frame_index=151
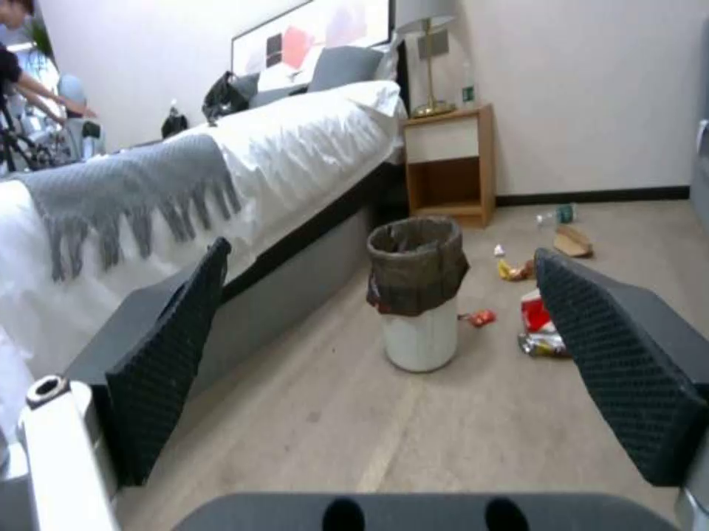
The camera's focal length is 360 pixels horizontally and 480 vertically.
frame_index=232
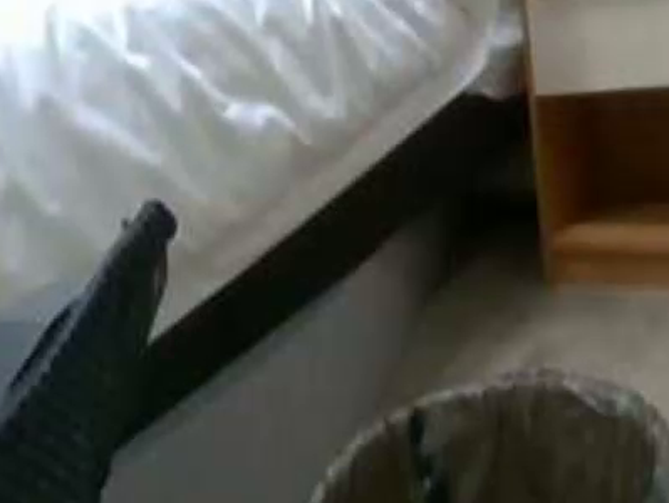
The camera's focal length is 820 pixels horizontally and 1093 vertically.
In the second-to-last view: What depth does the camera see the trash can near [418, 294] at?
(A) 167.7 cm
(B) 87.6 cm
B

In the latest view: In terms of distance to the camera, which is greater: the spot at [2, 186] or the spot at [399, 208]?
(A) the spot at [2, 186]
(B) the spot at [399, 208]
B

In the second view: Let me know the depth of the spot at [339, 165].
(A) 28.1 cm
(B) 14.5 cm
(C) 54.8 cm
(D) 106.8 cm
D

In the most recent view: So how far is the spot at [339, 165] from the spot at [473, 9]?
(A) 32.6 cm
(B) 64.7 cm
A

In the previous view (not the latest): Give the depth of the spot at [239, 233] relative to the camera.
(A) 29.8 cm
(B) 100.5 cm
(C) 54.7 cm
B

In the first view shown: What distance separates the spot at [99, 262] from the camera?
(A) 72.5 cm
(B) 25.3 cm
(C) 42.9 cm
A

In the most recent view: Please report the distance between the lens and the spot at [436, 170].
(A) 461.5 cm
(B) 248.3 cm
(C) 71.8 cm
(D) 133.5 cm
D

